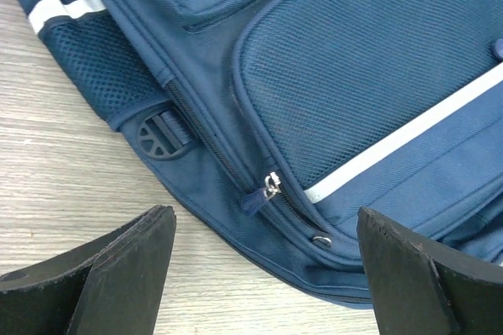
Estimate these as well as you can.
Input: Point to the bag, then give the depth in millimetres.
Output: 384,97, 191 millimeters
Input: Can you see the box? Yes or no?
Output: no
